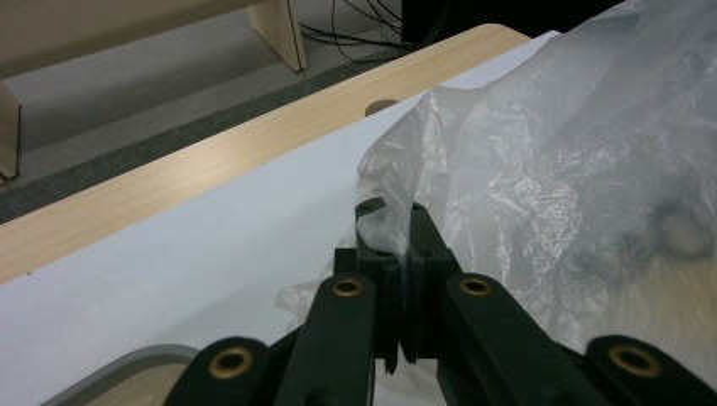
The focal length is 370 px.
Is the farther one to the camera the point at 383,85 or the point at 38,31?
the point at 38,31

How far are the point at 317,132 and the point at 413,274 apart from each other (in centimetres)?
33.2

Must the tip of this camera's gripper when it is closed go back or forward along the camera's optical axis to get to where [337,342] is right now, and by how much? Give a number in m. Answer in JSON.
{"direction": "back", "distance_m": 0.056}

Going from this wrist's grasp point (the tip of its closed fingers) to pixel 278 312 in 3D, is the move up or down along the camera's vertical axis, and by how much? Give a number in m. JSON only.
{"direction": "down", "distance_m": 0.066}

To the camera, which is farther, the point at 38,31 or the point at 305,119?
the point at 38,31

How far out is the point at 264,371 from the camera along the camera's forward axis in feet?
0.178

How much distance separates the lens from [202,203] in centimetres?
31.7

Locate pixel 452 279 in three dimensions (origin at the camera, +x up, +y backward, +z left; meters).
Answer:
(-0.015, -0.073, -0.019)

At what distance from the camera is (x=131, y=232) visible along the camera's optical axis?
0.303 metres

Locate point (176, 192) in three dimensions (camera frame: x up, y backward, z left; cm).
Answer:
(1.1, -35.1, 17.4)

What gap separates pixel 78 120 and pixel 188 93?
0.464 m

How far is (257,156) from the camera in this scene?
1.241 feet

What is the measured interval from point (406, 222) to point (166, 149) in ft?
5.061

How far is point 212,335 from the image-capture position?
0.790 feet

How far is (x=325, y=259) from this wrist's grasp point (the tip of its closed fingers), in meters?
0.165

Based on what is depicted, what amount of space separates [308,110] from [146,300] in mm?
257

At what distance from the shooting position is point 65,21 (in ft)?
3.705

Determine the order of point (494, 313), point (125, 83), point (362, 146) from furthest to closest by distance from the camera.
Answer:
1. point (125, 83)
2. point (362, 146)
3. point (494, 313)

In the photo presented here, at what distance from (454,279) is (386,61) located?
1.776m

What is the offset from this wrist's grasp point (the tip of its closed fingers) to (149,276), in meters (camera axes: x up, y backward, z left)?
(-0.047, -0.160, 0.166)

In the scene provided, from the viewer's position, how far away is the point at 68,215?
341 mm

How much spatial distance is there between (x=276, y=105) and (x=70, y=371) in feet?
4.736

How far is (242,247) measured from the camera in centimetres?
28.4

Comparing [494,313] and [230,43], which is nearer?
[494,313]

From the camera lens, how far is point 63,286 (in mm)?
273

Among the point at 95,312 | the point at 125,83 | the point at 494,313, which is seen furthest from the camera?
the point at 125,83

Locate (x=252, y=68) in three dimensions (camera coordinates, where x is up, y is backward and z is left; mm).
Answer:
(654, -1774, 512)
